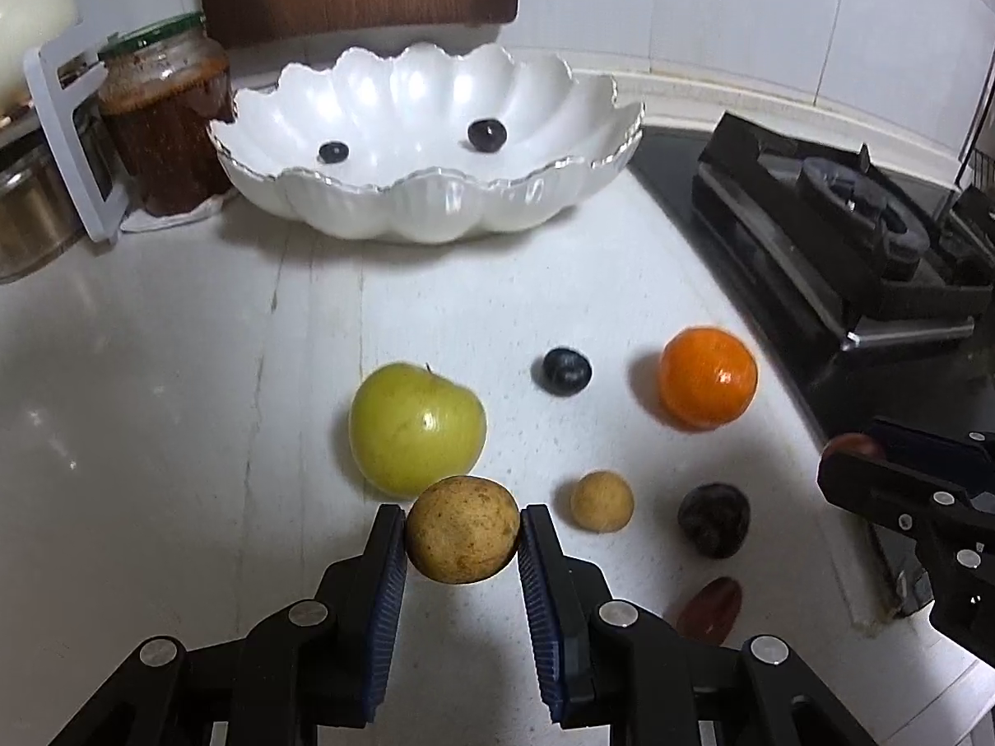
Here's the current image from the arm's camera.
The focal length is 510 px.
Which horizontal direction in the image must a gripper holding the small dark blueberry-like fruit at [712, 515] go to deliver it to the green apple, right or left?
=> left
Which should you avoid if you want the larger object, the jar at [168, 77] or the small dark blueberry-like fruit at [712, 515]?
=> the small dark blueberry-like fruit
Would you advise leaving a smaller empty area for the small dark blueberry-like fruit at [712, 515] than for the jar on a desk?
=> yes
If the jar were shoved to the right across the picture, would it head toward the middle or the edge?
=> the middle
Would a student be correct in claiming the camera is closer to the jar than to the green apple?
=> no
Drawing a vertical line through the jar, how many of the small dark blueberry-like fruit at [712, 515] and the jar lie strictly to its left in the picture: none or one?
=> none
